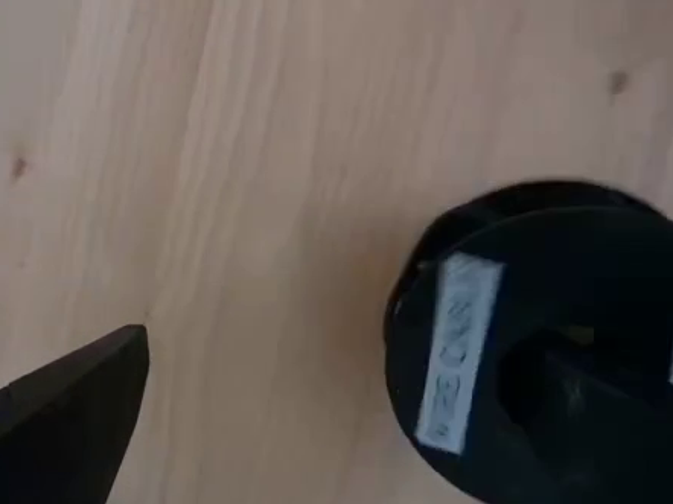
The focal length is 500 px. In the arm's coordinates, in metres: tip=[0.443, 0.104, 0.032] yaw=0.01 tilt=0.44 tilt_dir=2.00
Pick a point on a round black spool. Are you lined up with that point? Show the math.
Round black spool: at (614, 271)
Spot straight below the gripper: (336, 337)
Gap right in the picture ≈ 0.056 m
Gap up in the picture ≈ 0.016 m
Picture right, in the arm's axes = (cos(yaw), sin(yaw)) = (cos(0.01), sin(0.01)) = (1.000, 0.010)
Picture up, in the arm's axes = (-sin(yaw), cos(yaw)) = (-0.010, 1.000)
Move = gap right × picture right + gap up × picture up = 0.056 × (1.000, 0.010) + 0.016 × (-0.010, 1.000) = (0.056, 0.017) m
New position = tip + move = (0.443, 0.104) + (0.056, 0.017) = (0.499, 0.121) m
Length of the move = √(0.056² + 0.017²) = 0.059 m
Lined up (within 0.02 m)? 0.059 ≥ 0.02, so no
